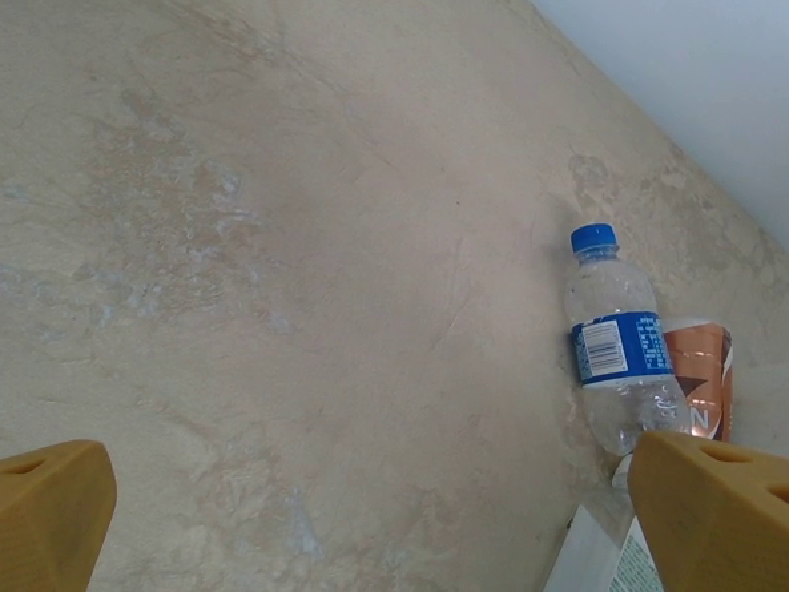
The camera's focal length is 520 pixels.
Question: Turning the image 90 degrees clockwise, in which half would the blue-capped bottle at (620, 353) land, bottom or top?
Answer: bottom

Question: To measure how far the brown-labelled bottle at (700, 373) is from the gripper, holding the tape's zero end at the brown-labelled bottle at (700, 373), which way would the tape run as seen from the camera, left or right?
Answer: left

